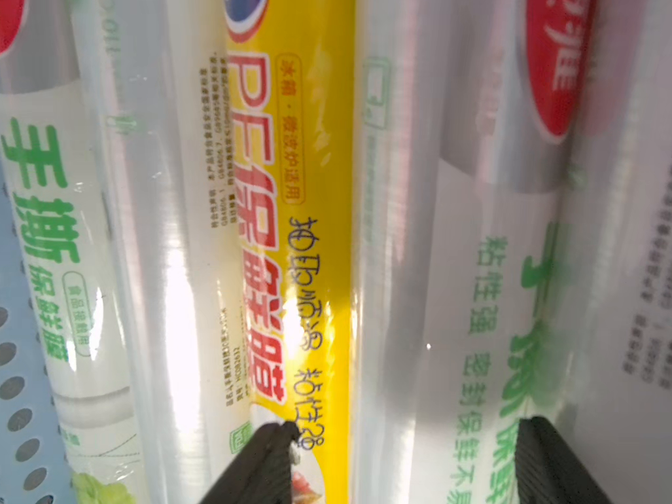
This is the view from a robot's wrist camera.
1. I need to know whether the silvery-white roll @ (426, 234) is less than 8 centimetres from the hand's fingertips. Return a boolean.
True
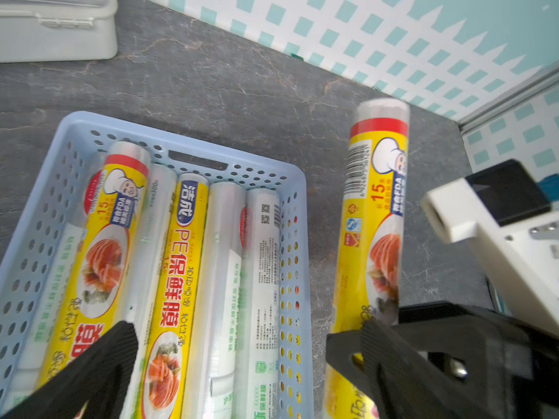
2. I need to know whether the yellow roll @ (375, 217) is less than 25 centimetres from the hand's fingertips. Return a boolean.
True
